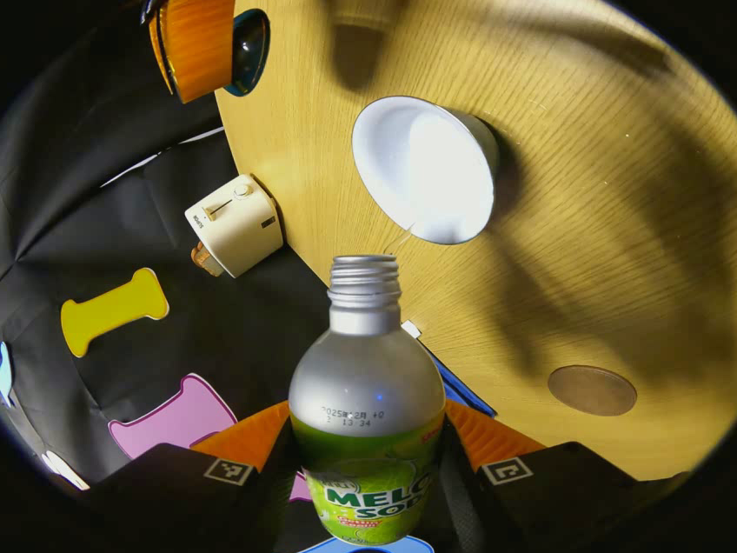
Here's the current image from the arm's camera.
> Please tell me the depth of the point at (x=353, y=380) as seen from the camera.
approx. 84 millimeters
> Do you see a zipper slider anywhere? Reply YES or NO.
NO
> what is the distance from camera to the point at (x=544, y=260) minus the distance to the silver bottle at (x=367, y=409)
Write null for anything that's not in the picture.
approx. 73 millimeters
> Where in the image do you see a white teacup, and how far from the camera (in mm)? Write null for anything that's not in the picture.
(x=425, y=170), 134 millimeters
